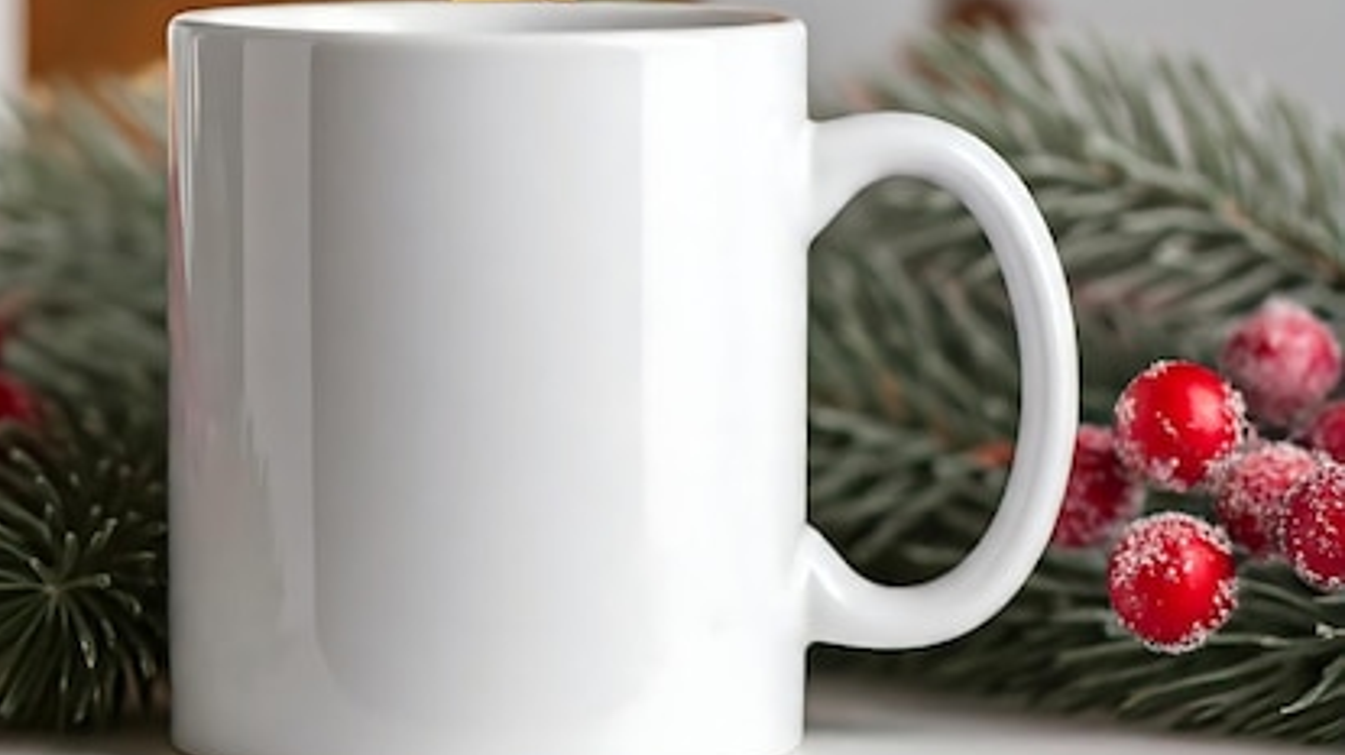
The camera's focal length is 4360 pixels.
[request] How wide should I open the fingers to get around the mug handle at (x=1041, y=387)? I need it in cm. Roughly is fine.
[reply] 4
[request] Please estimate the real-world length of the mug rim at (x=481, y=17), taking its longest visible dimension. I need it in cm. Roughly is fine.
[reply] 9
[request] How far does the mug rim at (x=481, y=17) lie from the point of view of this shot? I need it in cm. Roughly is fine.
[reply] 60
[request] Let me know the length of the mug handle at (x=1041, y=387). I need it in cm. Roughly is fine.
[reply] 6
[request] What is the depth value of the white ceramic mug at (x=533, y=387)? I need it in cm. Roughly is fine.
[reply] 53
